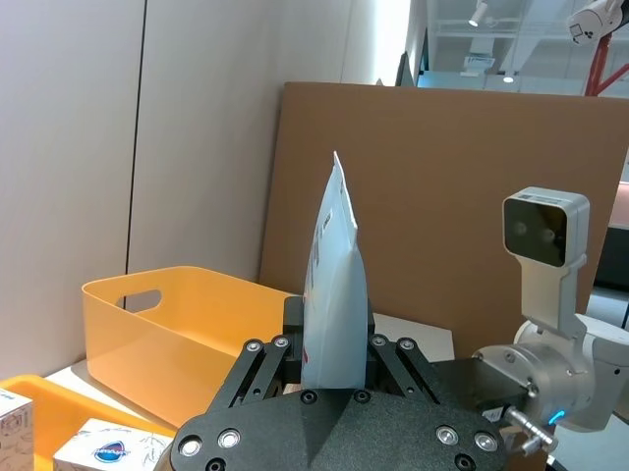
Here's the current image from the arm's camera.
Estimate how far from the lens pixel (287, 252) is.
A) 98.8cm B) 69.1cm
A

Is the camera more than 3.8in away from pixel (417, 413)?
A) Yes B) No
A

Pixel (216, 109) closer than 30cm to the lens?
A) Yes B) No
B

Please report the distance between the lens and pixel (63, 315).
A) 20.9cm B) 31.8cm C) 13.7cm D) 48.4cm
D

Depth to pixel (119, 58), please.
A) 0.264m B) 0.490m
B

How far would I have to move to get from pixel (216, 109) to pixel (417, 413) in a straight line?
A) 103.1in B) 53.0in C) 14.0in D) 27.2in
D

